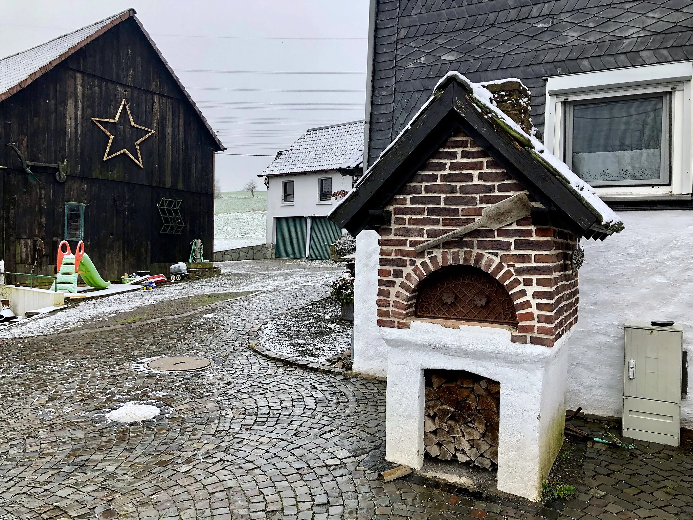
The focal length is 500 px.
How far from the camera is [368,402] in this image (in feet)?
18.8

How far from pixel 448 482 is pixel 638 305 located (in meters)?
2.88

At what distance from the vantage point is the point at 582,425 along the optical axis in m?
5.14

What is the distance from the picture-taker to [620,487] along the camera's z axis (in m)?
3.91

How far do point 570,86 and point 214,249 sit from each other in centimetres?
2427

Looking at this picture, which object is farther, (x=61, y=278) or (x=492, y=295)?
(x=61, y=278)

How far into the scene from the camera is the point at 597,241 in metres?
5.40

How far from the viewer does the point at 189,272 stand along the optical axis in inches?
727

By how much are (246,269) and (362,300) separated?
1489 cm

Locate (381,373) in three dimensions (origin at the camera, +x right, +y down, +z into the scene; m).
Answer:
(0.47, 1.50, 6.60)

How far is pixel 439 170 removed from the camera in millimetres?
3967

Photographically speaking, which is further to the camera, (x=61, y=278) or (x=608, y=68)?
(x=61, y=278)

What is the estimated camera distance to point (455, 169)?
3908 millimetres

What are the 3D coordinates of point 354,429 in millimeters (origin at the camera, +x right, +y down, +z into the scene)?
(80, 1690, 5004)

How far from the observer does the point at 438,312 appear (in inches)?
166

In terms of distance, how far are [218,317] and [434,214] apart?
7.49 meters

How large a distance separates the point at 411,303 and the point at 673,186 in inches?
124

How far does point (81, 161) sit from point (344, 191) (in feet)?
36.9

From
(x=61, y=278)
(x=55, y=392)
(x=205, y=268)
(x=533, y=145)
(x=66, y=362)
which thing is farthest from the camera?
(x=205, y=268)

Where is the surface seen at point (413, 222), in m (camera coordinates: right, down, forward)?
(0.55, -0.30, 4.07)

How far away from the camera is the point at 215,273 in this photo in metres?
18.5

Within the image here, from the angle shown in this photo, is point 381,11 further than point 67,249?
No

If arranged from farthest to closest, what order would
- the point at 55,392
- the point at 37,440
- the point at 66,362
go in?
the point at 66,362 → the point at 55,392 → the point at 37,440
